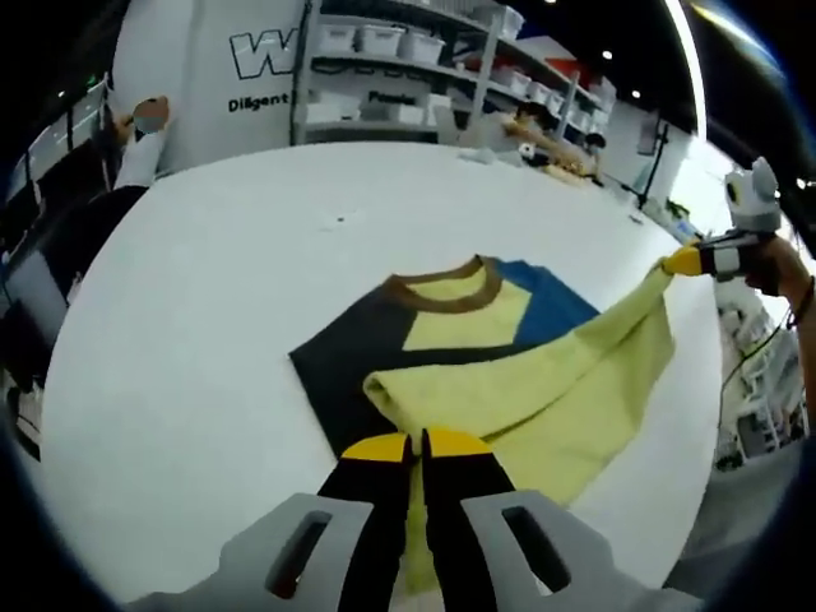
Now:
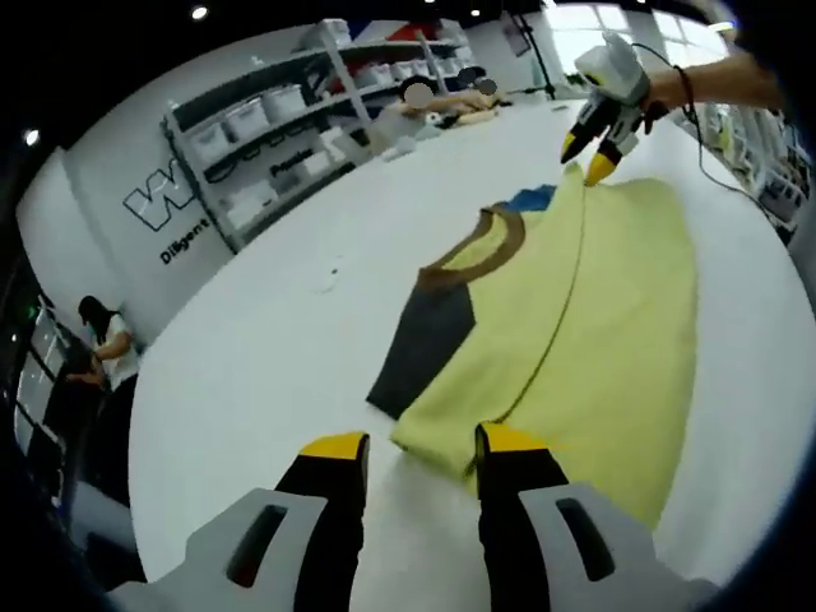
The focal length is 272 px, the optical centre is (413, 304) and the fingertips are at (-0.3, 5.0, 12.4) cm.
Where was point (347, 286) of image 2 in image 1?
[340, 240]
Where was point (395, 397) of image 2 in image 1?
[311, 365]
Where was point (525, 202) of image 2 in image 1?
[515, 272]
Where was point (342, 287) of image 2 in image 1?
[336, 238]
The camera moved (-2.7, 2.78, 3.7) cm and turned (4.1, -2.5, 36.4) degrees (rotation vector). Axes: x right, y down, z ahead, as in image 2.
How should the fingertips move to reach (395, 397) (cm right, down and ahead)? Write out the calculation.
Same point in image 1: (311, 365)
Lens distortion: too large to triangulate
Depth by eye ≈ 16.2 cm
Right of the camera ≈ -1.1 cm
Down from the camera ≈ 5.7 cm
Offset = (right, down, depth) − fingertips = (-1.1, 5.7, 16.2) − (-0.3, 5.0, 12.4) = (-0.8, 0.7, 3.8) cm
Between the fingers? no
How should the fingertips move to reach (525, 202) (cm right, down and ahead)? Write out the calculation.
Same point in image 1: (515, 272)
Lens distortion: too large to triangulate
Depth by eye ≈ 28.2 cm
Right of the camera ≈ 13.1 cm
Down from the camera ≈ -12.0 cm
Offset = (right, down, depth) − fingertips = (13.1, -12.0, 28.2) − (-0.3, 5.0, 12.4) = (13.4, -17.0, 15.8) cm
Between the fingers? no
